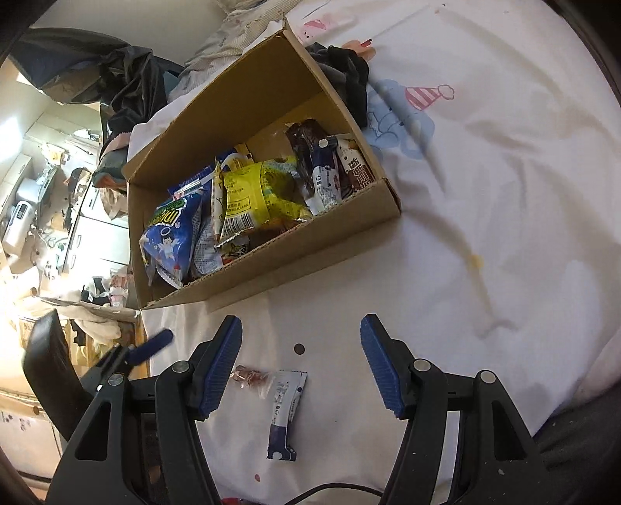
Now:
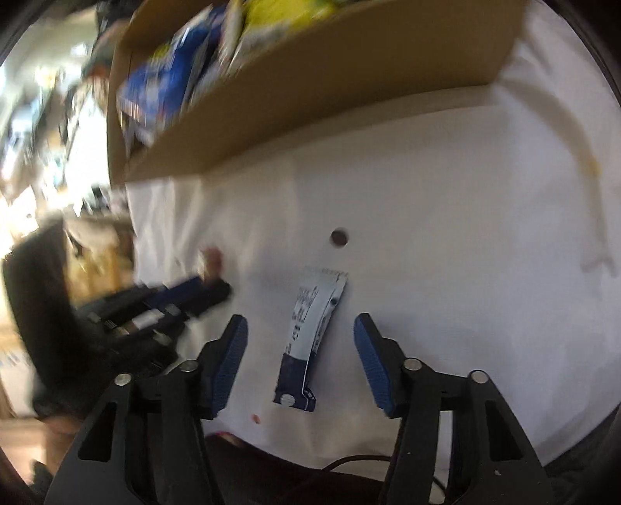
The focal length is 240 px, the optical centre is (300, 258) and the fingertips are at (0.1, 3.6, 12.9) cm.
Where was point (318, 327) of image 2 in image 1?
[291, 405]
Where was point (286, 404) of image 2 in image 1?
[276, 458]
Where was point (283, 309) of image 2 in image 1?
[268, 397]
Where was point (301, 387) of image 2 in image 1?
[284, 445]
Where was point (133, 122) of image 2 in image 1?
[154, 260]
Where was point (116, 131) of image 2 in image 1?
[139, 263]
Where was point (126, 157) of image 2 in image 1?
[148, 285]
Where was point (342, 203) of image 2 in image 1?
[299, 327]
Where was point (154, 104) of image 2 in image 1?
[170, 254]
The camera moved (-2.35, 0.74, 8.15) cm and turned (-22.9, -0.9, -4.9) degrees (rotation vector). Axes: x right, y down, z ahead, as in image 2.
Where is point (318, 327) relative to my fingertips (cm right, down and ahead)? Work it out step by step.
Match in image 1: (291, 405)
Lens distortion: too large to triangulate
Estimated depth ≈ 13.6 cm
Right of the camera = (x − centre x) × depth ÷ focal length = (318 − 300) × 13.6 ÷ 240 = 1.0 cm
Down from the camera = (y − centre y) × depth ÷ focal length = (327 − 258) × 13.6 ÷ 240 = 3.9 cm
Offset = (right, down, depth) − fingertips = (1.0, 3.9, 13.6) − (0.1, 3.6, 12.9) = (0.9, 0.3, 0.7) cm
If I closed now, would that point be between the fingertips? maybe
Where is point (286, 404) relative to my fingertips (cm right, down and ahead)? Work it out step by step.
Match in image 1: (276, 458)
Lens distortion: too large to triangulate
Estimated depth ≈ 13.6 cm
Right of the camera ≈ -0.9 cm
Down from the camera ≈ 9.6 cm
Offset = (right, down, depth) − fingertips = (-0.9, 9.6, 13.6) − (0.1, 3.6, 12.9) = (-1.0, 6.0, 0.7) cm
If I closed now, would that point be between the fingertips? no
